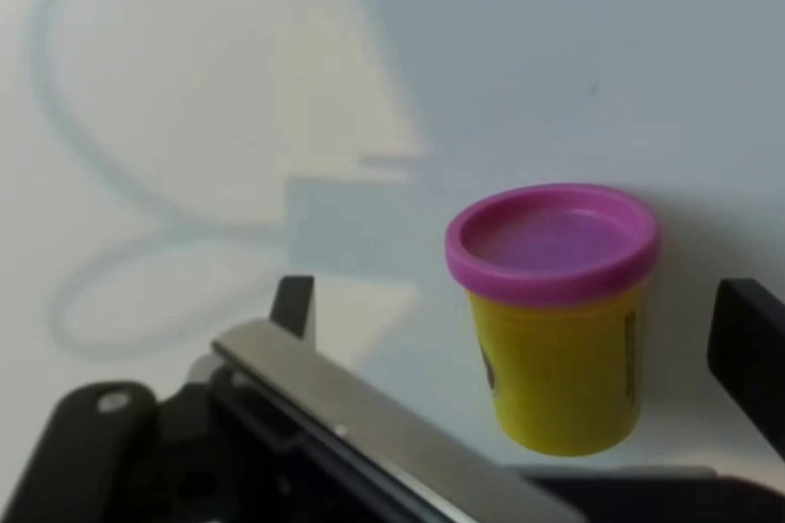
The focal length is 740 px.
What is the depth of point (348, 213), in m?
0.221
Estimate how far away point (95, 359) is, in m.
0.258
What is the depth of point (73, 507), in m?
0.082
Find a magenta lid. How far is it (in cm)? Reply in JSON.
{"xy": [550, 244], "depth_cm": 17.9}
